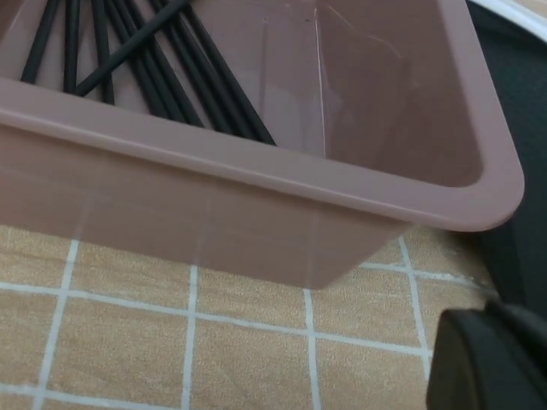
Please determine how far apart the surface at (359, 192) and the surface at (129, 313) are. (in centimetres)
10.2 centimeters
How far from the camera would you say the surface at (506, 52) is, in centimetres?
48.8 centimeters
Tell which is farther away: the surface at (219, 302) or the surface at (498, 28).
The surface at (498, 28)
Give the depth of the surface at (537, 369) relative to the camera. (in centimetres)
9.9 centimeters
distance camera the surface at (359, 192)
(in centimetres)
19.9 centimeters
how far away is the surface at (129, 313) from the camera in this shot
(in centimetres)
24.8 centimeters
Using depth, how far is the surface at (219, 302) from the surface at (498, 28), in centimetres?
34.2 centimeters
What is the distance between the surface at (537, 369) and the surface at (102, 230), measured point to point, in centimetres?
18.3 centimeters
